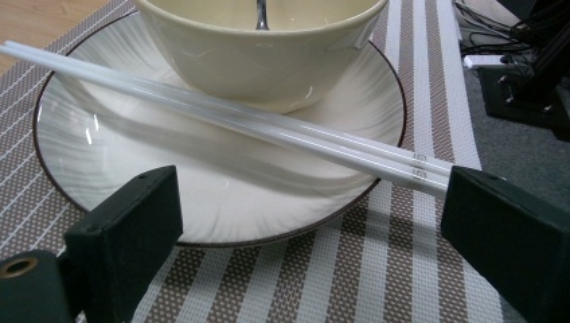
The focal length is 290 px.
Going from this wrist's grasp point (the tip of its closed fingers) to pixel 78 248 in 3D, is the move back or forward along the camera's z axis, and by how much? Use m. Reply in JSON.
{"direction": "back", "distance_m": 0.056}

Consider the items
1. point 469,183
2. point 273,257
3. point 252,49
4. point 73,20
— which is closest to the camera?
point 469,183

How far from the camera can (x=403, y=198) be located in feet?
0.495

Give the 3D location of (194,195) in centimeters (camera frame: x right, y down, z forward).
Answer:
(-4.2, 1.6, 13.8)

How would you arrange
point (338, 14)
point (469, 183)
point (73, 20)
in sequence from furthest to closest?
point (73, 20) → point (338, 14) → point (469, 183)

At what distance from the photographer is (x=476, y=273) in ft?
0.424

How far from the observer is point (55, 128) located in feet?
0.436

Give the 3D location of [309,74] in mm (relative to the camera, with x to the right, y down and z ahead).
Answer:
(11, -36, 123)

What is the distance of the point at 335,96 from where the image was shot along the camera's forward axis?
7.09 inches

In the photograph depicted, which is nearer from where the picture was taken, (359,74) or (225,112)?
(225,112)

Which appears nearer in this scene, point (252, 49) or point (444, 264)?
point (252, 49)

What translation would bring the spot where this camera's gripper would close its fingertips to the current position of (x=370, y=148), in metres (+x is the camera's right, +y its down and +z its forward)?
(0.028, -0.012, 0.012)

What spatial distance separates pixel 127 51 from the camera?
0.181 m

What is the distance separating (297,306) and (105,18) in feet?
0.865

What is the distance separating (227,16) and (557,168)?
1093mm

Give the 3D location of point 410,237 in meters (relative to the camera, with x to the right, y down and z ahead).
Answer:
(0.060, 0.036, 0.138)

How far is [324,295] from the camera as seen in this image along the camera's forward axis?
0.399ft

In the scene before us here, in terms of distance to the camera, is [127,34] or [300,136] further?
[127,34]

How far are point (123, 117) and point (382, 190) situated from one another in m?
0.147

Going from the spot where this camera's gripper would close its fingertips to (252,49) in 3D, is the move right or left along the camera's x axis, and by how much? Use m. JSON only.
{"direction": "left", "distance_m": 0.021}

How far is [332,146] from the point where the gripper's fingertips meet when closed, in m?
0.023

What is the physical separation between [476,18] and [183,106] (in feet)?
5.252

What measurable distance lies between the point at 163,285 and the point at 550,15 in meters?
1.554

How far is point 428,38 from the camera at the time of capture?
245mm

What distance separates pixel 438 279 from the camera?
127mm

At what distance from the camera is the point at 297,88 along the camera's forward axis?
131 millimetres

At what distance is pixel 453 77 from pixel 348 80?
9.2 centimetres
